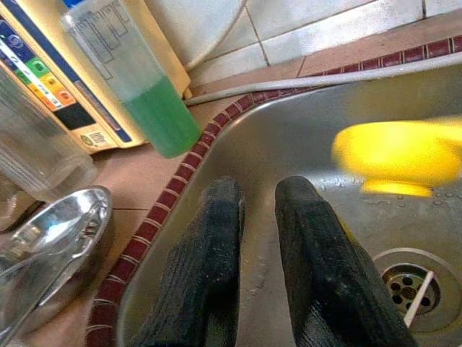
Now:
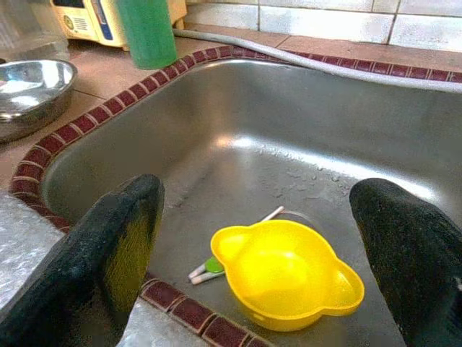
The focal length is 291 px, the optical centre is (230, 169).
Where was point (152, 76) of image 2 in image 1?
[184, 162]
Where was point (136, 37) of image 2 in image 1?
[153, 130]
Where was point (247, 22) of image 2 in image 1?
[254, 62]
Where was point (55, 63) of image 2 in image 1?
[87, 190]
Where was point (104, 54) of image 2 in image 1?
[128, 155]
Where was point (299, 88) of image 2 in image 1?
[344, 108]
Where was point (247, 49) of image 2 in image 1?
[267, 91]
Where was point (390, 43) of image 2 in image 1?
[428, 15]
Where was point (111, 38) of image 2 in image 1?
[130, 140]
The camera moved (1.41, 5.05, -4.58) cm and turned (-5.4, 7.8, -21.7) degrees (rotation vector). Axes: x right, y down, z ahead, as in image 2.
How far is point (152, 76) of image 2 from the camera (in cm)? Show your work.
In image 1: (184, 162)
Lens distortion: small
Without the rotation = (184, 162) rotated by (5.4, -7.8, 21.7) degrees = (154, 110)
Parallax in y = 110 − 76 = 34 px
Pixels from centre = 110 − 169 = -59 px
Depth = (focal length × move down − pixels from centre × move ahead) / parallax = (291 × 5.05 − (-59) × (-4.58)) / 34 = (1469.55 − 270.22) / 34 = 1199.33 / 34 = 35.3 cm
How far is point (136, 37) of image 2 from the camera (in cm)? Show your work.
In image 1: (153, 130)
Lens distortion: small
Without the rotation = (153, 130) rotated by (5.4, -7.8, 21.7) degrees = (134, 65)
Parallax in y = 65 − 37 = 28 px
Pixels from centre = 65 − 169 = -104 px
Depth = (focal length × move down − pixels from centre × move ahead) / parallax = (291 × 5.05 − (-104) × (-4.58)) / 28 = (1469.55 − 476.32) / 28 = 993.23 / 28 = 35.5 cm
